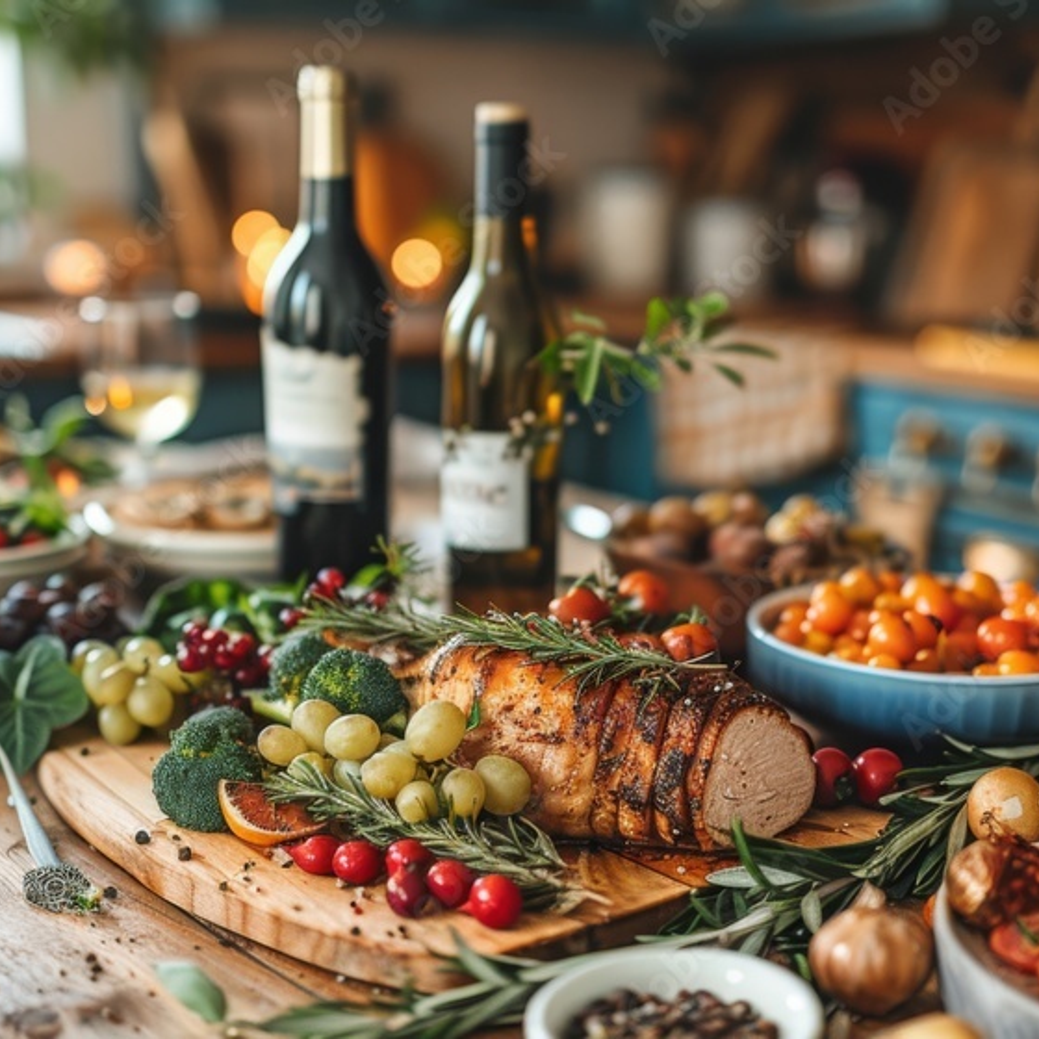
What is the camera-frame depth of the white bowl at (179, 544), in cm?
137.5
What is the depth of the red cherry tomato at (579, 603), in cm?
101.2
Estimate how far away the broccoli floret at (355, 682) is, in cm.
91.7
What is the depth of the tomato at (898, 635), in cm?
99.4
